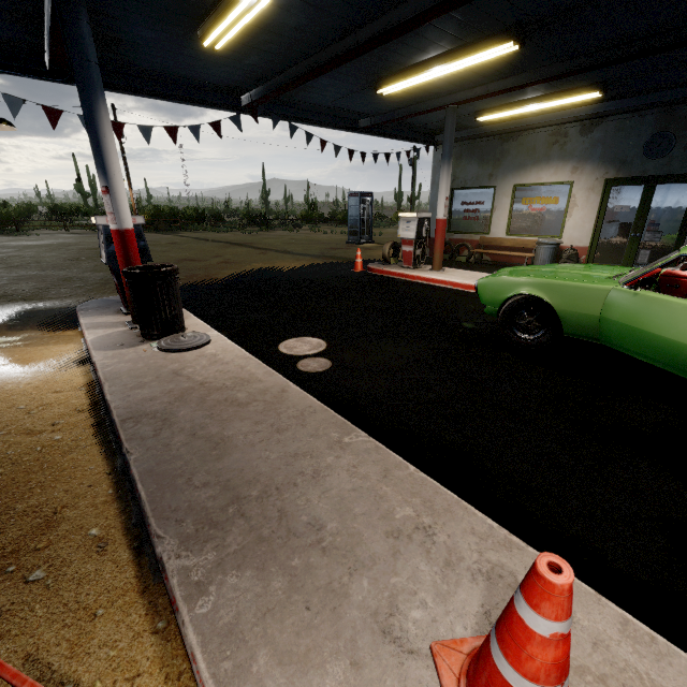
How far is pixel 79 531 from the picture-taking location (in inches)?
80.4

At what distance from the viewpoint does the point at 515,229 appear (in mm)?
11297

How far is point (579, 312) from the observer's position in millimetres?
4078

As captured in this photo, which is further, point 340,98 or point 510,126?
point 510,126

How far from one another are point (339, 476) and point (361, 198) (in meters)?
19.5

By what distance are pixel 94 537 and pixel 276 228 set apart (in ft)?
114

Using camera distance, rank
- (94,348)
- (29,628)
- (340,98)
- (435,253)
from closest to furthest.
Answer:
1. (29,628)
2. (94,348)
3. (340,98)
4. (435,253)

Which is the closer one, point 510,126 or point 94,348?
point 94,348

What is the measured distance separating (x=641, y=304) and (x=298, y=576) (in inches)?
159

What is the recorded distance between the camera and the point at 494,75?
692 cm

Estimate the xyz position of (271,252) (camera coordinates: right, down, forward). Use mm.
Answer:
(-3242, -4058, 15367)

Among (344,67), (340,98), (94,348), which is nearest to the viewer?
(94,348)

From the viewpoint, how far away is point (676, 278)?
15.4 feet

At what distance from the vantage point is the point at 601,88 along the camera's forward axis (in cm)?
734

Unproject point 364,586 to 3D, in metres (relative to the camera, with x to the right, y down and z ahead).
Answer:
(0.09, 1.10, 1.56)

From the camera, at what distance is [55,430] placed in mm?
3021

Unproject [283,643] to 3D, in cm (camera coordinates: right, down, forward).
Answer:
(-23, 118, 135)

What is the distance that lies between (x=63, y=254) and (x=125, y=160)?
16.6m

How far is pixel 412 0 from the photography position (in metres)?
4.35

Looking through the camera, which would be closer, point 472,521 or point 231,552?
point 231,552

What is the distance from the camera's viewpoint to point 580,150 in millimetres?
9461

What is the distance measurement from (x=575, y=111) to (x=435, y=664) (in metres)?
12.3

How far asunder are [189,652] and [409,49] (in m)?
7.77
